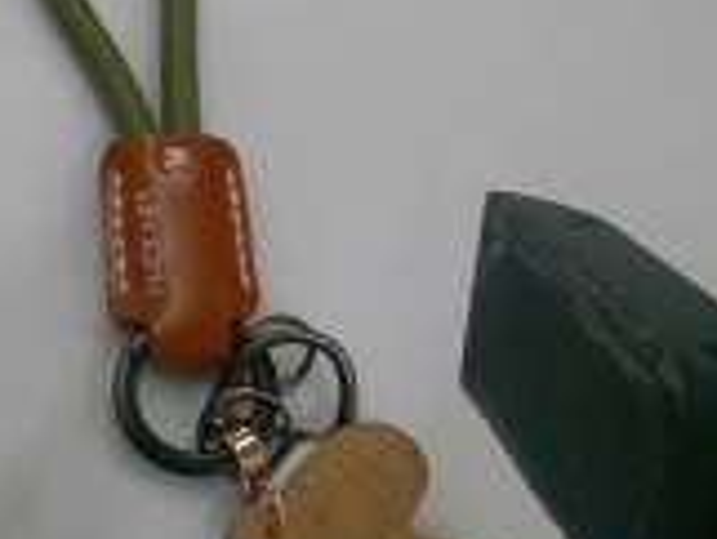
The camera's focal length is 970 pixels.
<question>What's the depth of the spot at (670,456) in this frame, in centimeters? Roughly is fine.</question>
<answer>Measured from the camera, the spot at (670,456) is 8 cm away.</answer>
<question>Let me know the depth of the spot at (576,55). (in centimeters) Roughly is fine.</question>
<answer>The depth of the spot at (576,55) is 22 cm.</answer>
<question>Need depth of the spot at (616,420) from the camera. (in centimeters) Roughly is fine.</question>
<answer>The spot at (616,420) lies at roughly 9 cm from the camera.</answer>
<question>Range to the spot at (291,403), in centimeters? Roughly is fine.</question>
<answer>Measured from the camera, the spot at (291,403) is 17 cm away.</answer>
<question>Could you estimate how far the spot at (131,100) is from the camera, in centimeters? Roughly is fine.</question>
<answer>The camera sees the spot at (131,100) at a depth of 17 cm.</answer>
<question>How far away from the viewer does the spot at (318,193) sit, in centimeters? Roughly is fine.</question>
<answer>Looking through the camera, the spot at (318,193) is about 19 cm away.</answer>
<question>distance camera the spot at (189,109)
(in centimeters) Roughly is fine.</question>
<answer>The photo places the spot at (189,109) at a depth of 18 cm.</answer>
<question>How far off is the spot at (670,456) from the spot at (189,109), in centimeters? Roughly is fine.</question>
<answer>The estimated distance from the spot at (670,456) to the spot at (189,109) is 12 cm.</answer>
